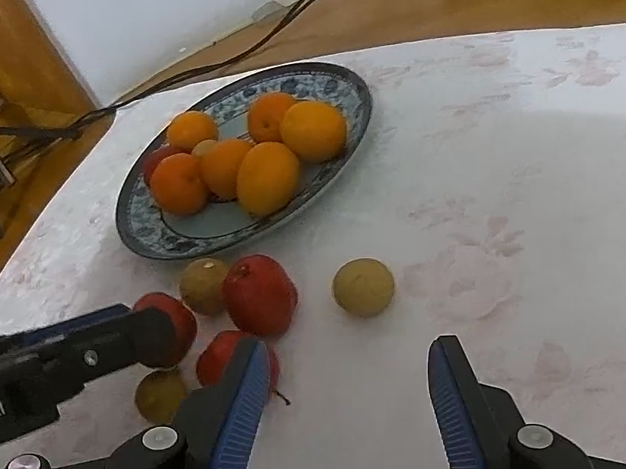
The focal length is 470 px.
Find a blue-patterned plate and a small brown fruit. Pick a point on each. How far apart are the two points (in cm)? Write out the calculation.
Blue-patterned plate: at (149, 229), depth ≈ 26.7 cm
Small brown fruit: at (203, 274), depth ≈ 20.6 cm
Offset across the image ≈ 5.9 cm
Depth offset = 26.7 - 20.6 = 6.1 cm
Distance = sqrt(offset across the image^2 + depth offset^2) = sqrt(5.9^2 + 6.1^2) = 8.5 cm
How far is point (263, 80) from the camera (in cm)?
33.4
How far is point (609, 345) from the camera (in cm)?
14.4
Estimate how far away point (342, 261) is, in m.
0.21
